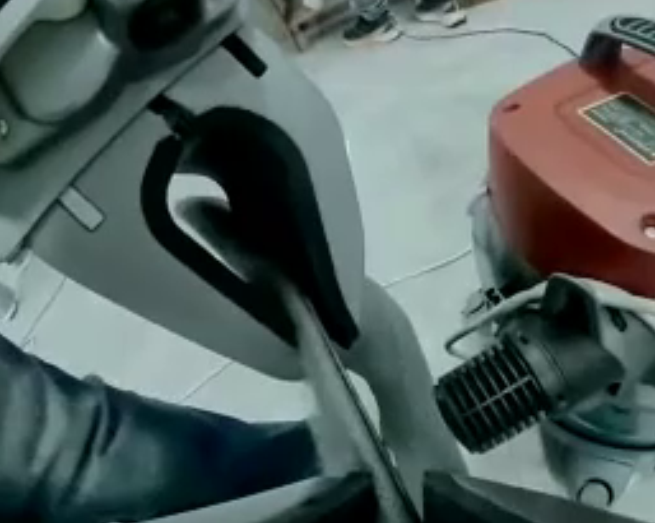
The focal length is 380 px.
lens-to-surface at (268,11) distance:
166 cm.
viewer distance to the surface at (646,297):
14 cm.
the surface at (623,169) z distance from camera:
16 cm.
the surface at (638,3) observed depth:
88 cm.
